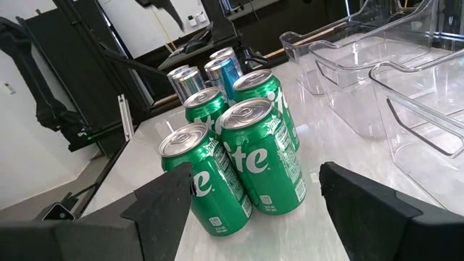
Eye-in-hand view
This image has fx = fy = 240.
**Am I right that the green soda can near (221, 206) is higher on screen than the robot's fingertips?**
no

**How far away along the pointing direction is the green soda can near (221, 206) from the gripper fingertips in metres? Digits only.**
0.100

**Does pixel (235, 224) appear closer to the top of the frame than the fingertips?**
no

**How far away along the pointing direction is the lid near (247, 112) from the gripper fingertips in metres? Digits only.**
0.120

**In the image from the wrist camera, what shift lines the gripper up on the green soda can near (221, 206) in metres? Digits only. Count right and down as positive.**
[-0.024, 0.099]

